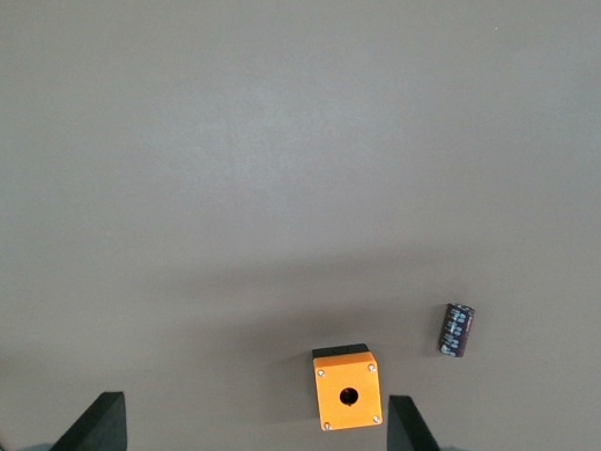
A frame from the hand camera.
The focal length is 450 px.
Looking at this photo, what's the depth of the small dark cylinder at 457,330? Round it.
22 in
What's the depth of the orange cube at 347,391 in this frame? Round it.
21 in
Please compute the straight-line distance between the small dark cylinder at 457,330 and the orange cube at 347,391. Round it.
6 in
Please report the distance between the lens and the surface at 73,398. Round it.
22 in
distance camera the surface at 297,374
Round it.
22 in
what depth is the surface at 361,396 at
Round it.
20 in
